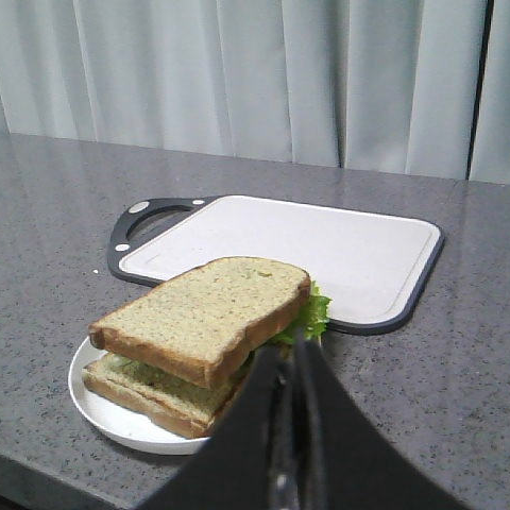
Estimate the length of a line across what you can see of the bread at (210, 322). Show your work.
Actual span ≈ 13.9 cm
Edge pixels: (143, 362), (303, 269)
Apparent span = √((303 − 143)² + (362 − 269)²) = 185 px
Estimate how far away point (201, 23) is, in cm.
84.9
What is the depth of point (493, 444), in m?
0.329
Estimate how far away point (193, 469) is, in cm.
7.0
